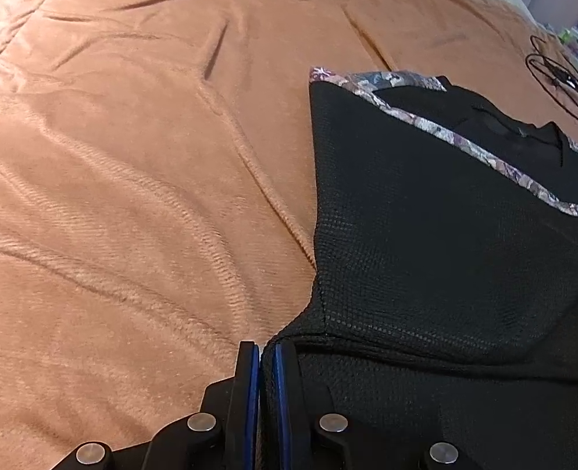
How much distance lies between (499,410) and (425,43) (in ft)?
1.31

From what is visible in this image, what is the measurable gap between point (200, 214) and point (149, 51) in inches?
7.03

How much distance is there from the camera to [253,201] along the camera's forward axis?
0.610 ft

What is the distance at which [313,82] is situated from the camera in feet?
0.81

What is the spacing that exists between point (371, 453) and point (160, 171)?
16.9cm

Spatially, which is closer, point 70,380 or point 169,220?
point 70,380

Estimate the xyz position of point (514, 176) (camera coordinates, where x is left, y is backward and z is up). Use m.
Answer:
(-0.181, -0.243, 0.049)

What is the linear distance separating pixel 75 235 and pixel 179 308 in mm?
65

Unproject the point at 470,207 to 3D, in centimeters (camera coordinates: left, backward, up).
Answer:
(-11.3, -20.2, 1.8)

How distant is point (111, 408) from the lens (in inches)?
4.47

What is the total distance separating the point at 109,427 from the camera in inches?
4.30

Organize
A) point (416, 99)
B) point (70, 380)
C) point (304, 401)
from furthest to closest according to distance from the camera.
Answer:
point (416, 99), point (70, 380), point (304, 401)

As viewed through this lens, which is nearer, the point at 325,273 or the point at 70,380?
the point at 70,380

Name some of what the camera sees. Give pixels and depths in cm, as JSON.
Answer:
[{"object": "peach-brown blanket", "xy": [74, 181], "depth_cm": 16.8}]

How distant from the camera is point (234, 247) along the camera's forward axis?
6.60 inches

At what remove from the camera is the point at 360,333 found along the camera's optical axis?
0.14 meters

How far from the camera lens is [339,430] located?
0.07m

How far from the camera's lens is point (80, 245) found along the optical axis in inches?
5.86
